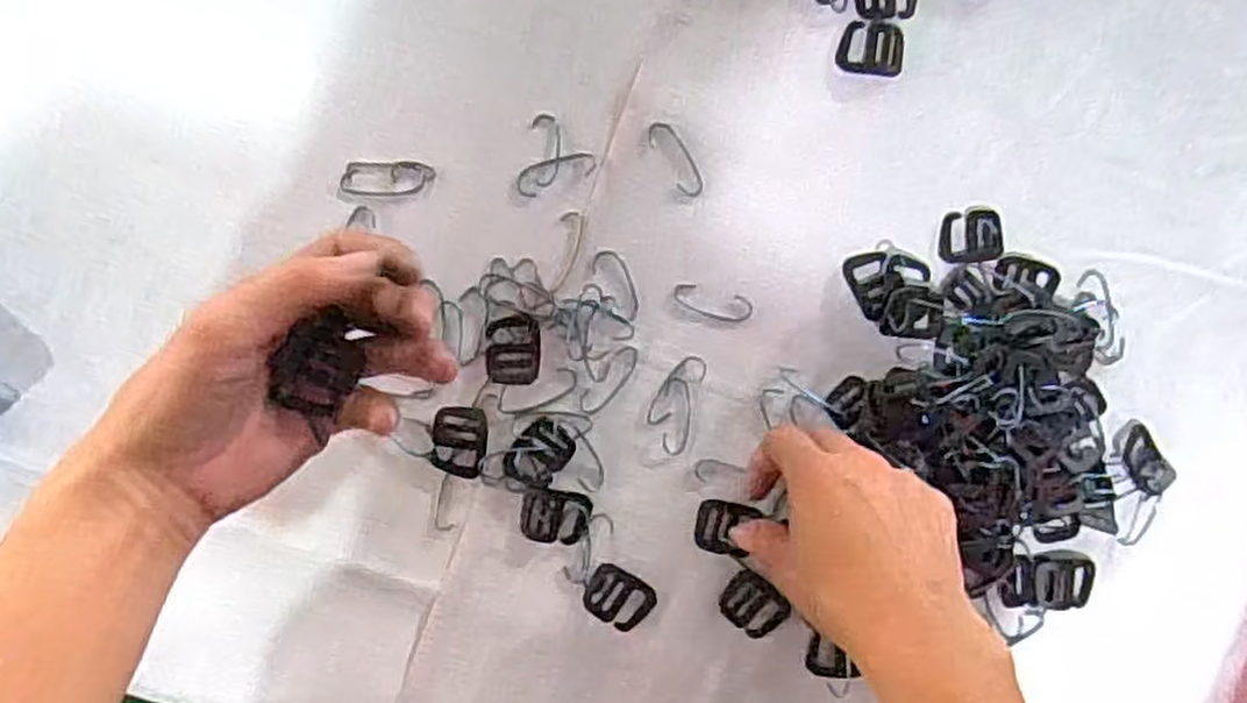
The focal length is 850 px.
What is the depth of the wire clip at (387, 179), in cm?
39.7
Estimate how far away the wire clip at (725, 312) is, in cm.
42.0
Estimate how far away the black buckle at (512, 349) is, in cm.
40.8
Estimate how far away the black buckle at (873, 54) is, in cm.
41.8
